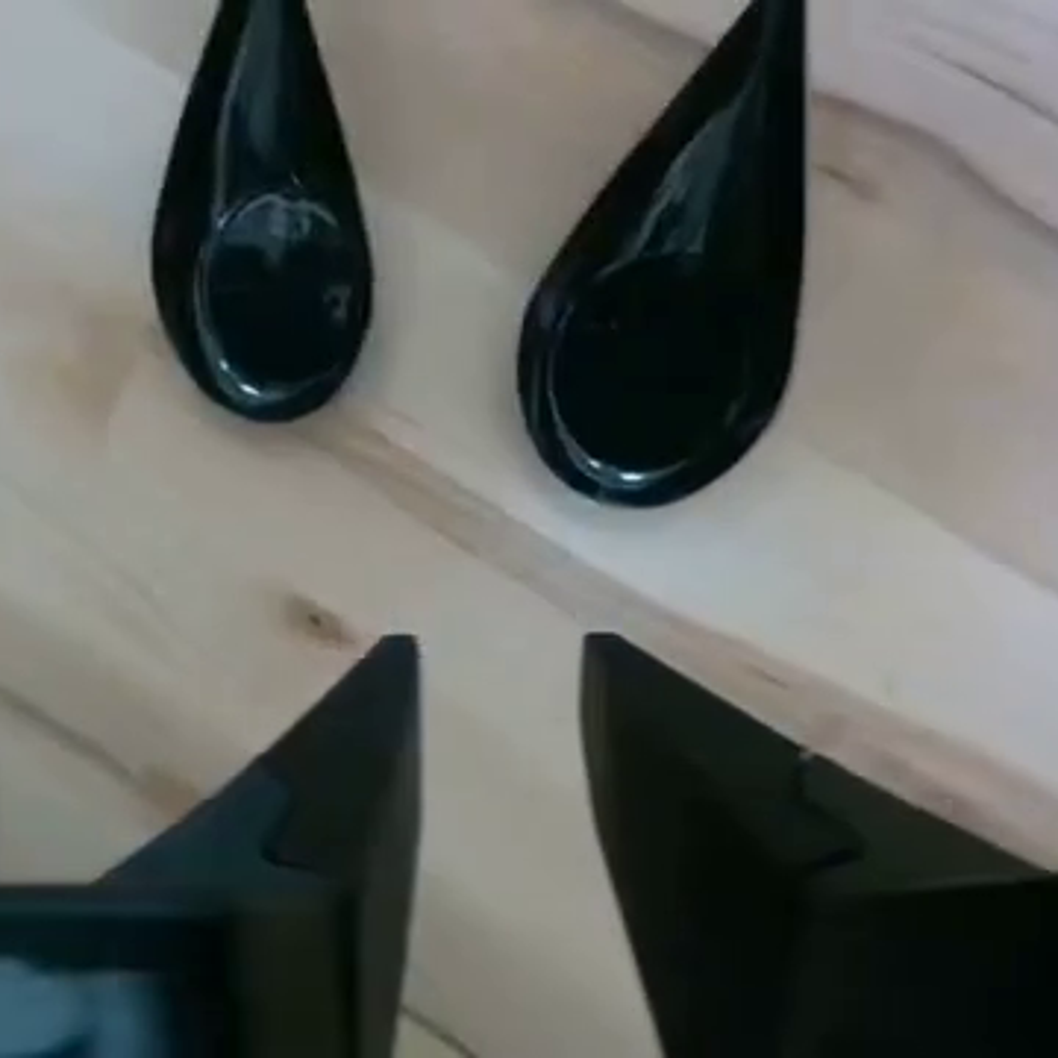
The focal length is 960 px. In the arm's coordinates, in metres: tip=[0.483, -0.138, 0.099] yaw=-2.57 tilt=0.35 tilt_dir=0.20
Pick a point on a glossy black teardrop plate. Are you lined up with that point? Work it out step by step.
Glossy black teardrop plate: pixel (263, 245)
Spot straight below the gripper: (626, 514)
Gap right in the picture ≈ -0.074 m
Gap up in the picture ≈ 0.052 m
Picture right, in the arm's axes = (cos(yaw), sin(yaw)) = (cos(-2.57), sin(-2.57)) = (-0.841, -0.541)
Picture up, in the arm's axes = (-sin(yaw), cos(yaw)) = (0.541, -0.841)
Move = gap right · picture right + gap up · picture up = -0.074 · (-0.841, -0.541) + 0.052 · (0.541, -0.841) = (0.090, -0.004) m
Target = tip + move = (0.483, -0.138) + (0.090, -0.004) = (0.573, -0.142) m
Distance to move = √(0.090² + (-0.004)²) = 0.090 m
Lined up (within 0.02 m)? 0.090 ≥ 0.02, so no
